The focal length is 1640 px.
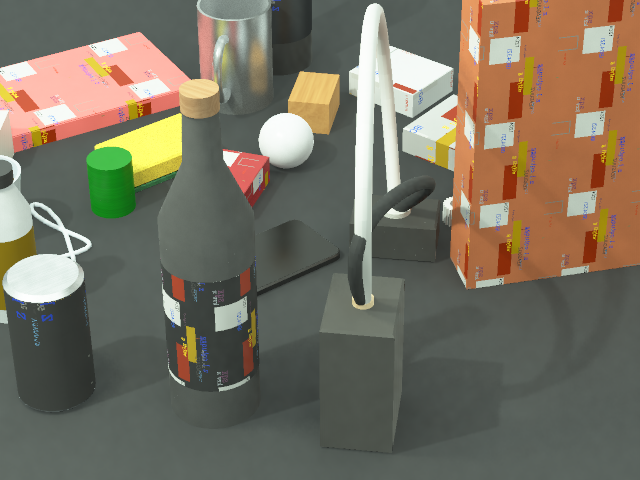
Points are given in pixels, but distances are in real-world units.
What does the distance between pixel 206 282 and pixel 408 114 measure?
0.56 metres

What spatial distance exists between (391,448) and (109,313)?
1.035 feet

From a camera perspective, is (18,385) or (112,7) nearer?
(18,385)

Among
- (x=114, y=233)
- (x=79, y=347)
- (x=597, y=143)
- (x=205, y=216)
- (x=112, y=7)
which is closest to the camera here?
(x=205, y=216)

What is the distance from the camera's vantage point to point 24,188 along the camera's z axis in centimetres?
166.6

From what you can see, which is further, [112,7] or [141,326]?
[112,7]

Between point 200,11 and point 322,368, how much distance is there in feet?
1.91

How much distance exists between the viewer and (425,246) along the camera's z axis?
1543 mm

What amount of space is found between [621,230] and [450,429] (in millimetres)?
289

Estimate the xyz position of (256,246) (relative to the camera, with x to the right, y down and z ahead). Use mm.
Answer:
(-61, 6, 1564)

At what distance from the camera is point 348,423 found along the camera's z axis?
1.32 meters

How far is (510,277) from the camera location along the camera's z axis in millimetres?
1521

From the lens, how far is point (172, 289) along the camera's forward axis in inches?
50.88

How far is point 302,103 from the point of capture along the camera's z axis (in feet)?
5.69

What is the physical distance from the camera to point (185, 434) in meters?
1.35

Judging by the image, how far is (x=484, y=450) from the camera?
133.6 cm

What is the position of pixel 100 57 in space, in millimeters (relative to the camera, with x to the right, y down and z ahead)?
(-249, -207, 1857)
